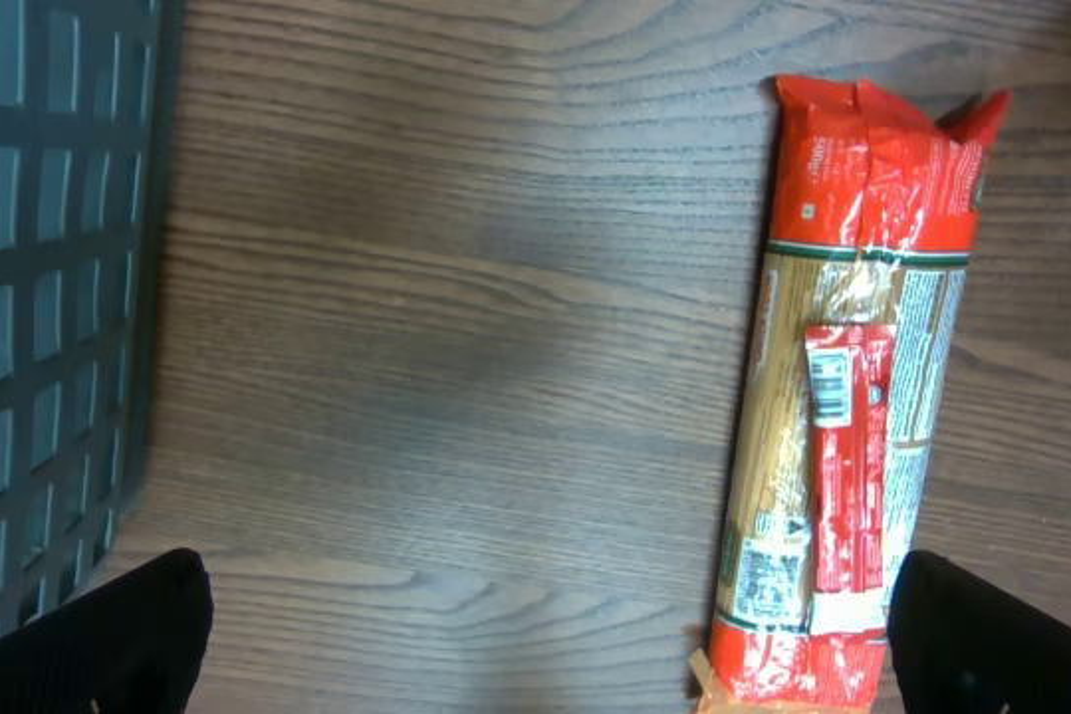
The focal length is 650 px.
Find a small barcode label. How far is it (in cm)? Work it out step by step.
Position in the image: (830, 359)
Endpoints: (829, 350), (833, 427)
Size in pixels = sqrt((833 - 829)^2 + (427 - 350)^2) = 77 px
Actual size: about 3.2 cm
Distance = focal length * actual size / size in pixels = 650 * 3.2 / 77 = 27.0 cm
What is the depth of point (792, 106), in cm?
25.8
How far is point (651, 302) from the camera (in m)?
0.292
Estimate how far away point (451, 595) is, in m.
0.333
